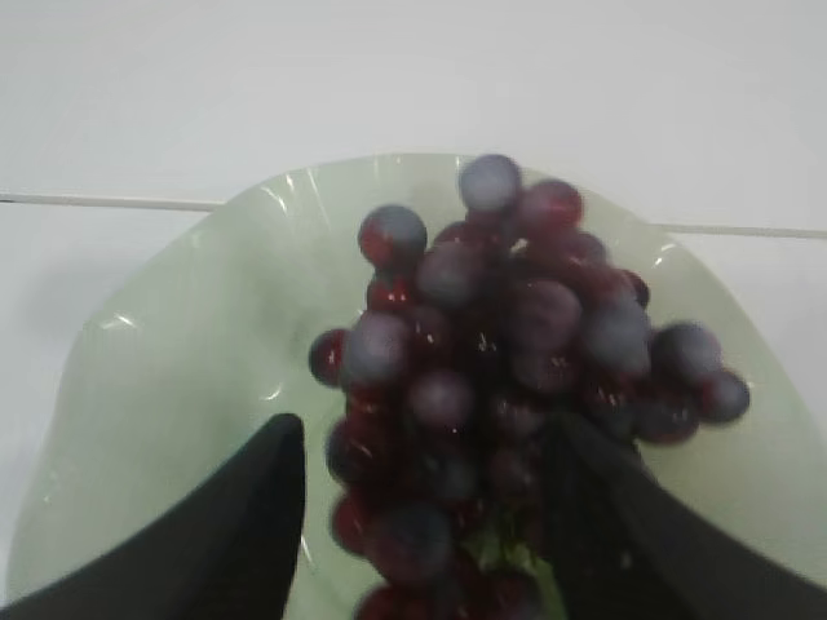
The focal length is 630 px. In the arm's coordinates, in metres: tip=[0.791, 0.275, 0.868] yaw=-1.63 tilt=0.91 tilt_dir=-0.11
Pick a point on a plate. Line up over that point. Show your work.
Plate: pixel (168, 362)
Going straight down, the gripper lands at: (418, 483)
Offset right in the picture: about -0.074 m
Offset up in the picture: about 0.047 m
Picture right, in the arm's axes = (cos(yaw), sin(yaw)) = (cos(-1.63), sin(-1.63)) = (-0.059, -0.998)
Picture up, in the arm's axes = (-sin(yaw), cos(yaw)) = (0.998, -0.059)
Move = offset right * picture right + offset up * picture up = -0.074 * (-0.059, -0.998) + 0.047 * (0.998, -0.059) = (0.051, 0.071) m
Goal = tip + move = (0.791, 0.275) + (0.051, 0.071) = (0.842, 0.346) m
Distance to move = sqrt(0.051^2 + 0.071^2) = 0.087 m
Lined up to begin with (within 0.02 m)? 0.087 >= 0.02, so no
